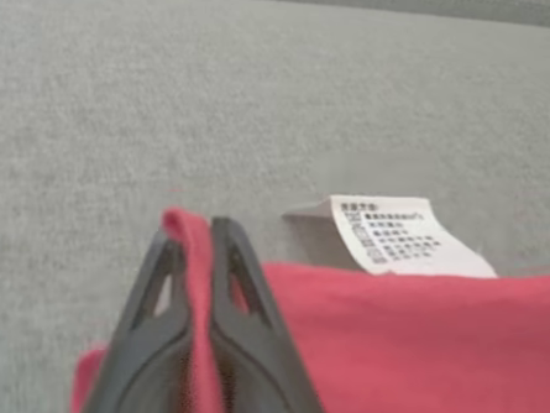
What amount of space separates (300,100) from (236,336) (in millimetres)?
158

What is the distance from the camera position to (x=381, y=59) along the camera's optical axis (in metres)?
0.279

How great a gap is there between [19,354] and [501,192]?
0.533ft

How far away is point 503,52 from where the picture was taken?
1.099 feet

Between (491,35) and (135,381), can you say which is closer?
(135,381)

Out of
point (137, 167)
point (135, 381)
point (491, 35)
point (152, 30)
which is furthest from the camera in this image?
point (491, 35)

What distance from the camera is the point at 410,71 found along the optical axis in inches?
10.91

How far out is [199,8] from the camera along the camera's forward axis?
28.4cm

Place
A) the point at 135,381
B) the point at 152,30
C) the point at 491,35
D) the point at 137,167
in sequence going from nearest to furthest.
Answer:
the point at 135,381 → the point at 137,167 → the point at 152,30 → the point at 491,35

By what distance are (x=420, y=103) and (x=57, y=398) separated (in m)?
0.186

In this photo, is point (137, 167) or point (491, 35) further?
point (491, 35)

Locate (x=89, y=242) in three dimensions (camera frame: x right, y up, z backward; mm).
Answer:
(-46, -9, -146)

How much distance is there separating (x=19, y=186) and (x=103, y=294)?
4.2cm

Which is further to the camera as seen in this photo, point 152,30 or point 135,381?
point 152,30

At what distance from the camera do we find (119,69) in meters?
0.214

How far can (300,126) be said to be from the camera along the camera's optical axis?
0.212m

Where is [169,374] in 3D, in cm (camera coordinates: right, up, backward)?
(-1.3, -2.1, -7.4)

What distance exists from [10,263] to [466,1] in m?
0.525

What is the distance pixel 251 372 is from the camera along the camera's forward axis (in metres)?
0.075

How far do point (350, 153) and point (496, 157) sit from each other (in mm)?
59

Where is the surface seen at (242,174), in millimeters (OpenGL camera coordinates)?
(-10, 9, -183)

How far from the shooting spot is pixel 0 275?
0.432 feet

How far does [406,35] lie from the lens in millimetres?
320
